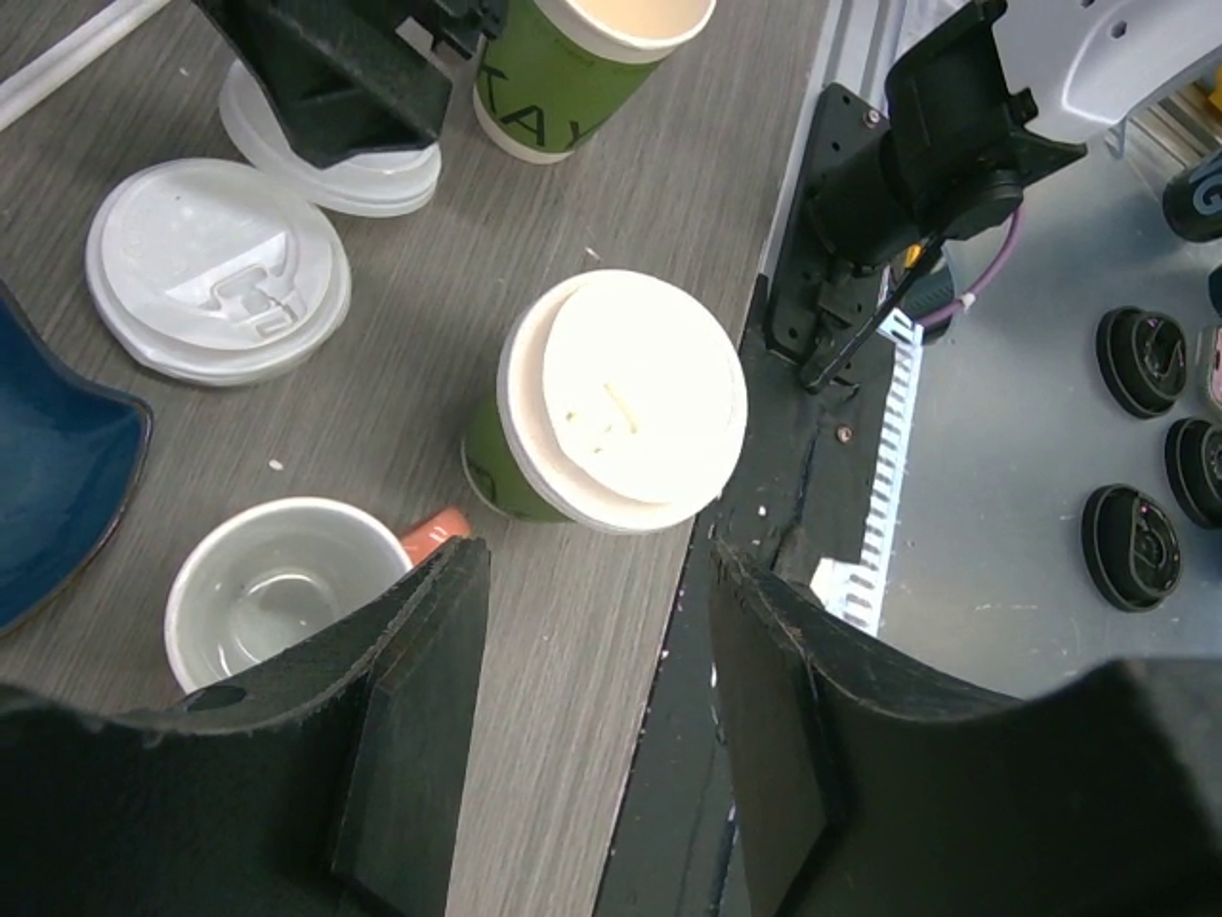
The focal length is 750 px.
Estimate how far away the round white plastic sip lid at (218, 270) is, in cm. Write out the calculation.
True size ~ 8.7 cm
Opposite edges: (218, 161), (218, 384)
Apparent size = 384 - 161 = 223 px
Depth = focal length * true size / apparent size = 750 * 8.7 / 223 = 29.3 cm
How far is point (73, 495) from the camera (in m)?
0.246
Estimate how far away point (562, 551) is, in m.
0.348
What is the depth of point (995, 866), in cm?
4.8
